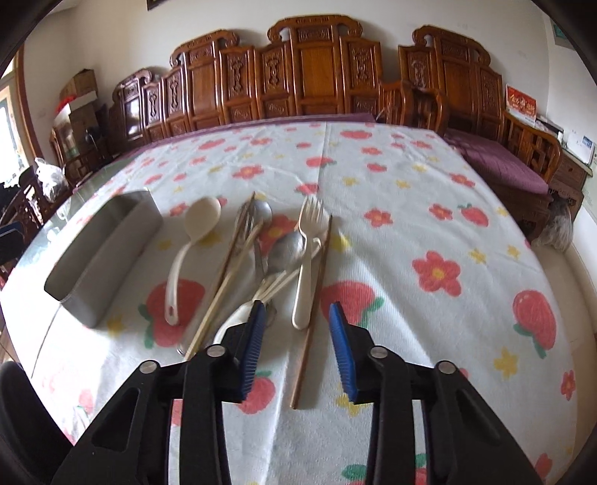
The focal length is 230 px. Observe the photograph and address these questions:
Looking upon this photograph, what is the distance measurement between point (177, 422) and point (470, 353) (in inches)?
9.28

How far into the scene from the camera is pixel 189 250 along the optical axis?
9.93 inches

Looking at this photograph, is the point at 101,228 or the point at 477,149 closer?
the point at 101,228

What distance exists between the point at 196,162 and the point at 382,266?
18.15 inches

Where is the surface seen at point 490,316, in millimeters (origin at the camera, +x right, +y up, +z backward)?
(179, -60, -151)

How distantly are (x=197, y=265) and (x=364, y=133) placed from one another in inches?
18.82

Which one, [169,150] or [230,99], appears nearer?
[169,150]

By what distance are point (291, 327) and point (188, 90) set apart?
158.4cm

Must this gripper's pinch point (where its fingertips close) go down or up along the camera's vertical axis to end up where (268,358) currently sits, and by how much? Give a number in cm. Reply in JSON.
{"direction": "down", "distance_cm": 4.3}

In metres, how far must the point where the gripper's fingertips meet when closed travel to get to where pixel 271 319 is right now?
0.060

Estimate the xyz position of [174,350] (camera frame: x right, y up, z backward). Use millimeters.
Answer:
(-106, -85, -165)

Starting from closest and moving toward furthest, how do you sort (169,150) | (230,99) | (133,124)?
(169,150), (230,99), (133,124)

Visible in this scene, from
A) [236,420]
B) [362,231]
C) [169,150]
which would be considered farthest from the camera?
[169,150]

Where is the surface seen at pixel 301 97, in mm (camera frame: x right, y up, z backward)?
(25, 833, -1044)

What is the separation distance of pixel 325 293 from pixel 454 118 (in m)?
1.345

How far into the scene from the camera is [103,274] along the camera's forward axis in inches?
7.60

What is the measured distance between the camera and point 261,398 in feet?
0.447

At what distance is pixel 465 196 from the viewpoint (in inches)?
11.03

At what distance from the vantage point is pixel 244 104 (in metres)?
1.107

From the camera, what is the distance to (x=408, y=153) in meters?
0.393

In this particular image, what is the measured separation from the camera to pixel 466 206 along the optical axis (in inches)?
10.40

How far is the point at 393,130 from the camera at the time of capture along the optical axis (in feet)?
1.674

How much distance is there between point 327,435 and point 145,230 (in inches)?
12.30

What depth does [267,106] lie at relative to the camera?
3.608 ft

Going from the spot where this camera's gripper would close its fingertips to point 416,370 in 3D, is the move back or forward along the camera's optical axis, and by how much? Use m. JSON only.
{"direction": "back", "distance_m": 0.065}

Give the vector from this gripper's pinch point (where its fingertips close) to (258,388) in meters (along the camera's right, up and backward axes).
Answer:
(-0.028, -0.061, -0.012)

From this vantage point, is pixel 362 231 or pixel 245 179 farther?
pixel 245 179
